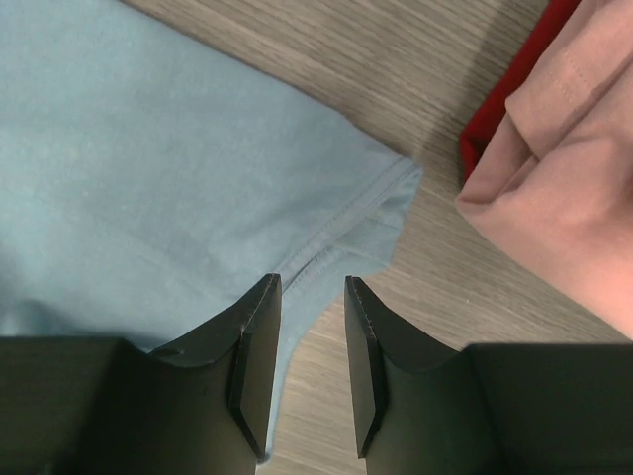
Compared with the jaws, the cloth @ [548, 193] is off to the right.
